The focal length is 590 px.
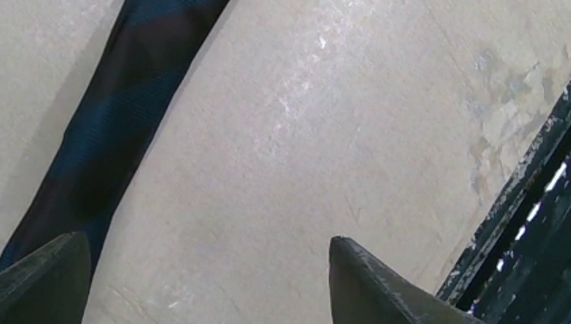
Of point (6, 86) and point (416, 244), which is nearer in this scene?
point (6, 86)

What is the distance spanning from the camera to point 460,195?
1.027ft

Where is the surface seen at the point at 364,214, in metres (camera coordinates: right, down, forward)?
(0.038, 0.026, 0.293)

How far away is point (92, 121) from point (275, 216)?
94mm

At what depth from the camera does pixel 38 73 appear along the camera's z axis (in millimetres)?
227

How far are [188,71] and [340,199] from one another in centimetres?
9.6

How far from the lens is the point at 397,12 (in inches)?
11.20

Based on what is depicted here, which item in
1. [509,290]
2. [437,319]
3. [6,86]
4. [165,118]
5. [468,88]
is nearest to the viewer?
[437,319]

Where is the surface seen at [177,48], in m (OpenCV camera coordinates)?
(-0.046, -0.049, 0.246)

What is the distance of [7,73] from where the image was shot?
22.3 centimetres

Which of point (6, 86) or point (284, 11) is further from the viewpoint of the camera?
point (284, 11)

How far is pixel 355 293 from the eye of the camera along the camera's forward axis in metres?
0.117

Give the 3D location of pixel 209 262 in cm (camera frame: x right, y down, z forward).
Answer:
(-3.5, 4.5, 26.5)

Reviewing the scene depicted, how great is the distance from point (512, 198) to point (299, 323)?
13.4 centimetres

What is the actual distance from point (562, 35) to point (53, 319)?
30.2 centimetres

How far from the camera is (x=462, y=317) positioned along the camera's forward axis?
3.75 inches

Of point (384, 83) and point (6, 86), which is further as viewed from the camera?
point (384, 83)

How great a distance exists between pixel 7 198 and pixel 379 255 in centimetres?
17.7

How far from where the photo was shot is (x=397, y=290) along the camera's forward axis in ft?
0.348

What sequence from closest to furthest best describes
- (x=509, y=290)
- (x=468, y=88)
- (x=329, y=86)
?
(x=329, y=86) → (x=468, y=88) → (x=509, y=290)

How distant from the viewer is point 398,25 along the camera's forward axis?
286mm

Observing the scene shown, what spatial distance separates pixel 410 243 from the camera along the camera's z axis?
30.5 centimetres

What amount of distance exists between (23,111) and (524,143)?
253 mm
